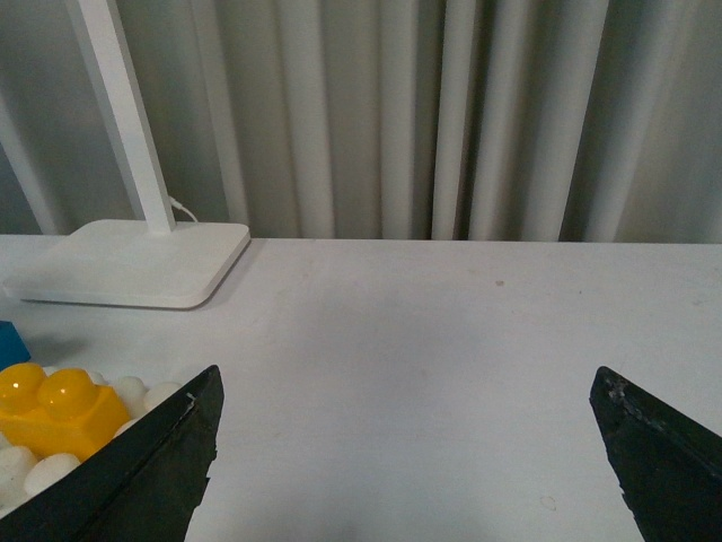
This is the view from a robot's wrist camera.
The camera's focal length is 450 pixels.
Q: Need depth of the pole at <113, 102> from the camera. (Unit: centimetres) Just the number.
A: 44.0
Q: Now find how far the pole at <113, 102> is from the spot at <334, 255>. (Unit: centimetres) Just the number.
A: 27.3
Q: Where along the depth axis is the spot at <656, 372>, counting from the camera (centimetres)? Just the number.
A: 34.8
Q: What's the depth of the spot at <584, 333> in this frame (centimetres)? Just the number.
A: 39.0
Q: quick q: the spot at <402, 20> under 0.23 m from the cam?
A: no
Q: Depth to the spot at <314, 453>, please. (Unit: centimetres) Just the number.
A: 29.1
